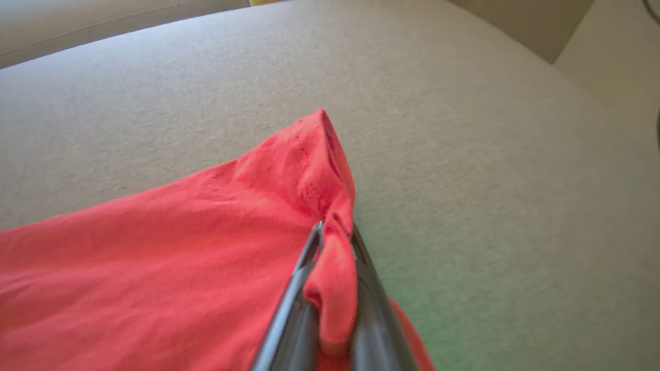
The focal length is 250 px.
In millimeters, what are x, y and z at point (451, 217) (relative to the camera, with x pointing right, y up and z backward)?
(61, -16, -128)

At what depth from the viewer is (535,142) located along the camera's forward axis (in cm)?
15.5

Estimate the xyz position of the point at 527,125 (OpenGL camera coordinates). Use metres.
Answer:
(0.128, 0.038, -0.163)

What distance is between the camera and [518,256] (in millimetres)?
117

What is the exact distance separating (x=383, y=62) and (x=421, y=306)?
17.8cm

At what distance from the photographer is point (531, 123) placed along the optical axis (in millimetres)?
164

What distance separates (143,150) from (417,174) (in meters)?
0.165

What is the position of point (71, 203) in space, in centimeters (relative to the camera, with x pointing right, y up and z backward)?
(-14.3, -1.0, -13.6)

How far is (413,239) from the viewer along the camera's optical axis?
12.3 cm

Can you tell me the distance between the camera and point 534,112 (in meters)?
0.170

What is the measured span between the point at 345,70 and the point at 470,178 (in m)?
0.123

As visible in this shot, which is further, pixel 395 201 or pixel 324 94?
pixel 324 94

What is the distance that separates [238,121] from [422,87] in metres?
0.132

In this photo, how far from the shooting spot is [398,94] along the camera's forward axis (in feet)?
0.599

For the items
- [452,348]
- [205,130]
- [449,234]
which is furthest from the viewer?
[205,130]

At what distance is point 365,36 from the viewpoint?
0.749ft

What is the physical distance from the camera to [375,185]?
0.460 feet

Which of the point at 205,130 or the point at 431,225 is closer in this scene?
the point at 431,225

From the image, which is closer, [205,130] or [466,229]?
[466,229]

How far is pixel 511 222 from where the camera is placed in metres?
0.126

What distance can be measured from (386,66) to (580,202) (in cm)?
15.2

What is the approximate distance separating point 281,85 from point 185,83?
7.5 centimetres

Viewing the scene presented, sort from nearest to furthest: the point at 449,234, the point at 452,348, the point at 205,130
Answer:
1. the point at 452,348
2. the point at 449,234
3. the point at 205,130
